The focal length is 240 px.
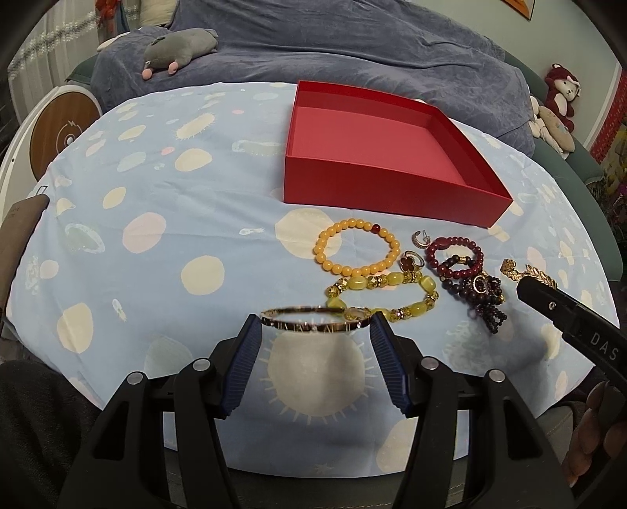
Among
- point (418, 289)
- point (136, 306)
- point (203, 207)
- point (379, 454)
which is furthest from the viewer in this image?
point (203, 207)

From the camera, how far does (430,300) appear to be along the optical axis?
0.543 ft

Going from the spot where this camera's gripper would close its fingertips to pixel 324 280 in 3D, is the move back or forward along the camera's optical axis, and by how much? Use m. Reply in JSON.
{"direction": "forward", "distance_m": 0.041}

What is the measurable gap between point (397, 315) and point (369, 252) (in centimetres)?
5.7

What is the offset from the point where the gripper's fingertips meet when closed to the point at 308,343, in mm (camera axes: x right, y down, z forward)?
(-3, 21, 14)

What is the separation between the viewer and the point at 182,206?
0.195 m

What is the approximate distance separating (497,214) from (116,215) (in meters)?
0.406

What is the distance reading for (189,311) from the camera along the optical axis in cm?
14.5

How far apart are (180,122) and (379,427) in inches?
16.93

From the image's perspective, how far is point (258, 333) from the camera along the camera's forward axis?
0.346 ft

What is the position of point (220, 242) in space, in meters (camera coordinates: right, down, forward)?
(-0.073, -0.009, 0.179)

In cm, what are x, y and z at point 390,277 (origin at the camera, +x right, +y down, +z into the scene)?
(5.7, 1.7, 17.4)

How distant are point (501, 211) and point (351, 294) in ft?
0.655

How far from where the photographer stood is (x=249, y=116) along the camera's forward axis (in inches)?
12.00

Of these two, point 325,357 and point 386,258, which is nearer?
point 325,357

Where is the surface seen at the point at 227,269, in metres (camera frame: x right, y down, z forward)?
(-0.063, 0.011, 0.167)

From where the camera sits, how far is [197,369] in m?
0.066

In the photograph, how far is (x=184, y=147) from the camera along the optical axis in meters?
0.249

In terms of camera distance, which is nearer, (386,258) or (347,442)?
(347,442)

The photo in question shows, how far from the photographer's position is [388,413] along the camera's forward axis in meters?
0.121

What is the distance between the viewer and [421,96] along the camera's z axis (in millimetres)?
740

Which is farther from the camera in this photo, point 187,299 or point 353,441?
point 187,299

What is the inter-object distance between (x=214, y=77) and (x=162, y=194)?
817 mm

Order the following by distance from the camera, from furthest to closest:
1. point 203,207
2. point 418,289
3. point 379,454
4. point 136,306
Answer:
point 203,207
point 418,289
point 136,306
point 379,454

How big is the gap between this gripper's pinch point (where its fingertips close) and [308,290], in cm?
3.7

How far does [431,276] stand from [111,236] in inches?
11.45

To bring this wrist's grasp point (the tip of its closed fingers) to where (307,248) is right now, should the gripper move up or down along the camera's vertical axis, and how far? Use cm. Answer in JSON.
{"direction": "up", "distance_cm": 4.0}
